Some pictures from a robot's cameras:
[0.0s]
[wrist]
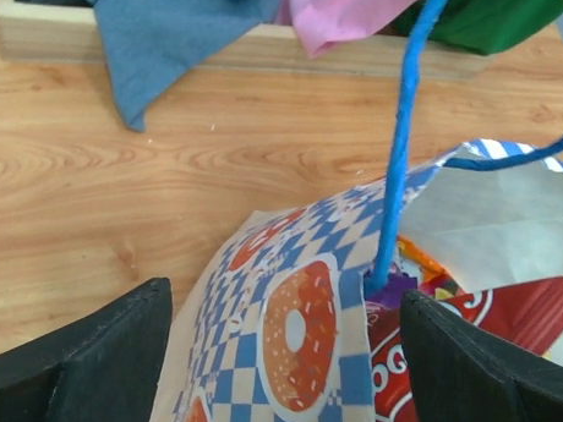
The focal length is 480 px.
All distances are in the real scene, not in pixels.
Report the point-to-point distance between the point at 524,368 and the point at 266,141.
approx. 421 mm
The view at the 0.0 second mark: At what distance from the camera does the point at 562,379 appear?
approx. 77 mm
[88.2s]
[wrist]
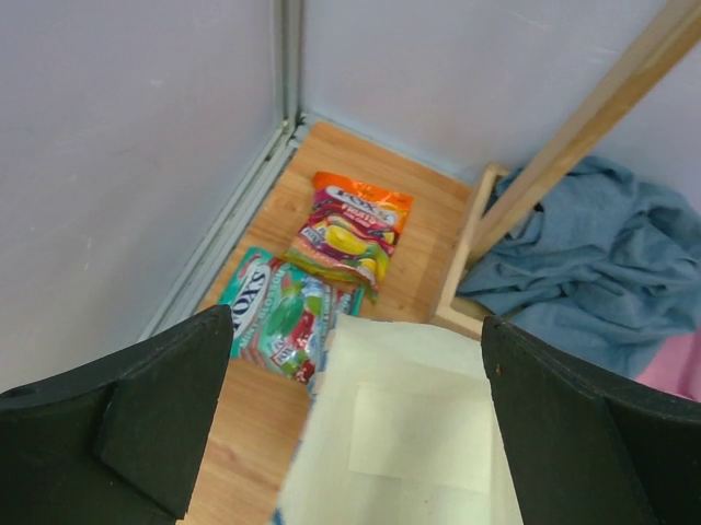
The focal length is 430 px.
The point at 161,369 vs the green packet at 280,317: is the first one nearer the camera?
yes
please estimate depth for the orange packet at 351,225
approx. 519 mm
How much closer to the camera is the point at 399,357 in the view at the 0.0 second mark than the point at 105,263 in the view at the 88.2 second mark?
208 mm
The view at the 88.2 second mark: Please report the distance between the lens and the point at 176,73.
approx. 372 mm
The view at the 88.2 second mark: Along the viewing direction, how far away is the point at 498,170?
approx. 572 mm
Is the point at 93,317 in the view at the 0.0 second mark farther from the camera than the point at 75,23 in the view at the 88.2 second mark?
no
